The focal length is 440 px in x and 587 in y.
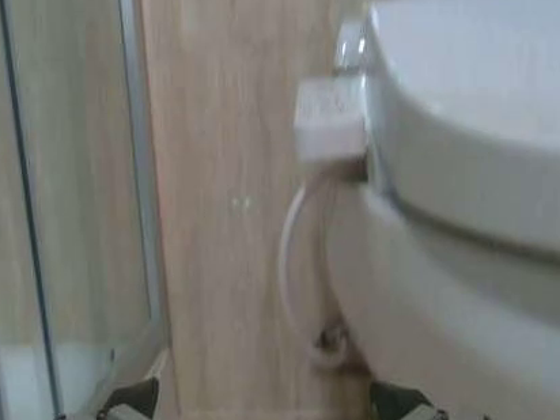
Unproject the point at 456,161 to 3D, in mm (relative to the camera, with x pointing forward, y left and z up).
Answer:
(302, -115, 23)

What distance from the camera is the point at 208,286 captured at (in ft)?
2.902

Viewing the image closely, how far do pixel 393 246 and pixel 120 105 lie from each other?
0.663m

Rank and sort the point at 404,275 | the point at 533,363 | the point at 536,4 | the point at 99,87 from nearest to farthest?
1. the point at 533,363
2. the point at 404,275
3. the point at 536,4
4. the point at 99,87

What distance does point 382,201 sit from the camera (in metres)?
0.386

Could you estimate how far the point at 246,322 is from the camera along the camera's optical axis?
886 millimetres

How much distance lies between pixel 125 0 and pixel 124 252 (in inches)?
14.20

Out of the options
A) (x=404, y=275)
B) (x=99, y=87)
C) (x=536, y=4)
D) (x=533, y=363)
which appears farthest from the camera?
(x=99, y=87)

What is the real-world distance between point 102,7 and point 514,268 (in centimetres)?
80.8

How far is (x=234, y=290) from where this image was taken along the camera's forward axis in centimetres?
88.1

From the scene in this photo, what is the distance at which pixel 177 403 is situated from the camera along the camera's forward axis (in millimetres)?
913

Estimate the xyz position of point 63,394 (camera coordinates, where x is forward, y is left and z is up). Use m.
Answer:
(0.550, 0.287, -0.184)

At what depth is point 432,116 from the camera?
321mm

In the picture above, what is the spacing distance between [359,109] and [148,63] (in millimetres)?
567

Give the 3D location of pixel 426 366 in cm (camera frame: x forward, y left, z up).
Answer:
(33.3, -10.8, -8.8)

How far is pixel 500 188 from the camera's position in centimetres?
27.4

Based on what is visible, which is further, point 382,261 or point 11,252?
point 11,252

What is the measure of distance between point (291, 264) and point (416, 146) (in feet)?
1.786

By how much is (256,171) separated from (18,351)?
48.1 cm

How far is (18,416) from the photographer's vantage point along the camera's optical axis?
509mm

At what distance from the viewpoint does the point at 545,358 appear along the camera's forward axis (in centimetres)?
26.4

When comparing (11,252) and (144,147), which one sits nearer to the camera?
(11,252)

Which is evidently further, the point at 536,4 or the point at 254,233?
the point at 254,233
